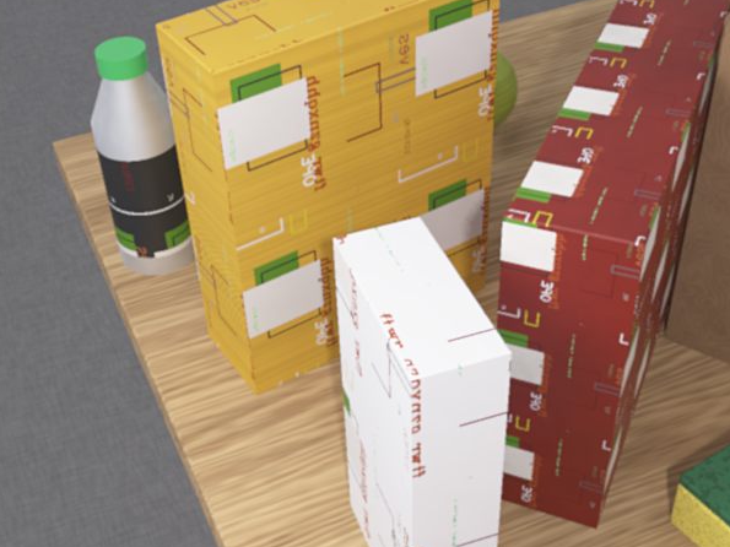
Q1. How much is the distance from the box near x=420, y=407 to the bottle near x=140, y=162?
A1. 324 mm.

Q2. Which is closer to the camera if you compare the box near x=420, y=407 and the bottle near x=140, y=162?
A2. The box.

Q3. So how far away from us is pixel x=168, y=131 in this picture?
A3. 656 mm.

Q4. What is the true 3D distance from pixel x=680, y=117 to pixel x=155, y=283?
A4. 355 mm.

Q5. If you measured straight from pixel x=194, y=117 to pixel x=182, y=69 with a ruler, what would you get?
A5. 25 mm.

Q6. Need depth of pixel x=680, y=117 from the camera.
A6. 500 mm.

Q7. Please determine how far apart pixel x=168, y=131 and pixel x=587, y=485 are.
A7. 321 mm.

